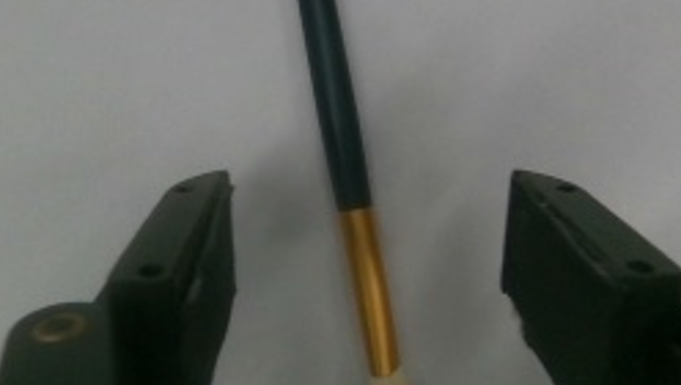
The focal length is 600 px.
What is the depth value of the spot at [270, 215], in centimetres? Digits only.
12.8
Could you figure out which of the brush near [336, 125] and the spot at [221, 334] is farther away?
brush near [336, 125]
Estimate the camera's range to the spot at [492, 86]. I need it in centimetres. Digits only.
12.9
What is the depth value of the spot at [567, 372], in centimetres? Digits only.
8.2
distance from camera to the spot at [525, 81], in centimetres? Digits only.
13.0
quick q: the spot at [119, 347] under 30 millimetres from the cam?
nope
